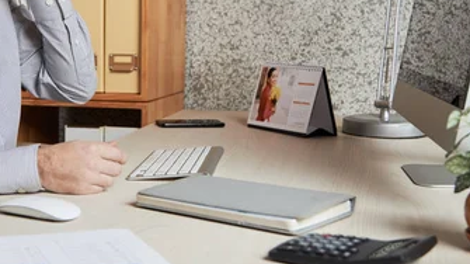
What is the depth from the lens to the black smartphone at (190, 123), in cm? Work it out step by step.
Edge pixels: (155, 123), (225, 123)
Physical size parallel to the image plane: about 15.3 cm
Size in pixels = 225 - 155 = 70 px
Focal length: about 730 px
Distance = focal length * physical size / size in pixels = 730 * 15.3 / 70 = 159.6 cm
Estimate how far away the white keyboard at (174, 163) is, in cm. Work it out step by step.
Edge pixels: (135, 167), (219, 160)
Physical size parallel to the image plane: about 13.3 cm
Size in pixels = sqrt((219 - 135)^2 + (167 - 160)^2) = 84 px
Distance = focal length * physical size / size in pixels = 730 * 13.3 / 84 = 115.6 cm
